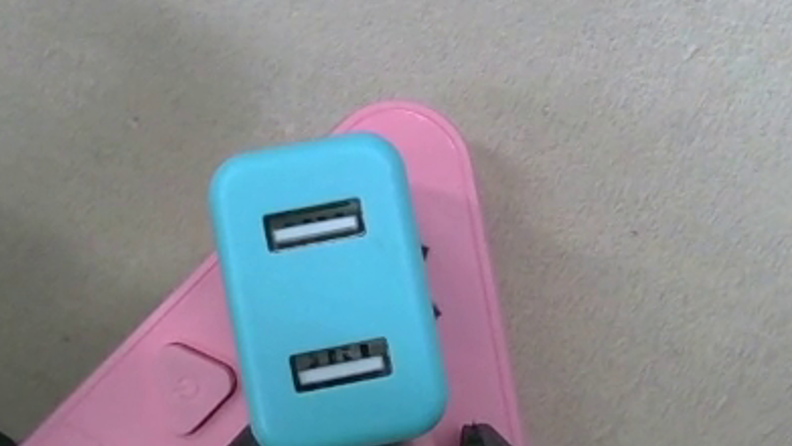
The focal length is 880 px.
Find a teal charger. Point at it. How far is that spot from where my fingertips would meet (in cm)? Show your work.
Where the fingertips would meet: pixel (376, 440), depth ≈ 14.8 cm
Teal charger: pixel (319, 250), depth ≈ 11.0 cm
Forward = object depth - fingertip depth = 11.0 - 14.8 = -3.8 cm
Right of the fingertips ≈ -0.7 cm
Down from the fingertips ≈ -3.0 cm
Distance = √(forward² + right² + down²) = √((-3.8)² + (-0.7)² + (-3.0)²) = 4.9 cm
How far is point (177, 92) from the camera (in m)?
0.196
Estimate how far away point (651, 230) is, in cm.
17.9
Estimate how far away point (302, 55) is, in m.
0.190
